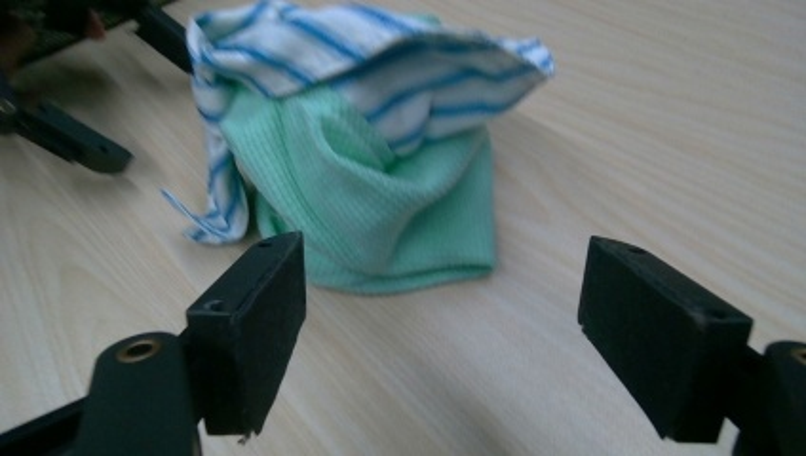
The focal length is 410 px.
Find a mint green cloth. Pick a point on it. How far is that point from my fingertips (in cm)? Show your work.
Where the fingertips would meet: pixel (434, 259), depth: about 11.2 cm
Mint green cloth: pixel (390, 213), depth: about 14.3 cm
Forward = object depth - fingertip depth = 14.3 - 11.2 = 3.1 cm
Right of the fingertips: about -1.3 cm
Down from the fingertips: about -1.4 cm
Total distance = sqrt(forward^2 + right^2 + down^2) = sqrt(3.1^2 + (-1.3)^2 + (-1.4)^2) = 3.6 cm
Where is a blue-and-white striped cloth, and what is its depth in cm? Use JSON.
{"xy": [426, 75], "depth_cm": 13.8}
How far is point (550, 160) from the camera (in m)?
0.208
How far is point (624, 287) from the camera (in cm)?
8.3
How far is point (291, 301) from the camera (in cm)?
8.8
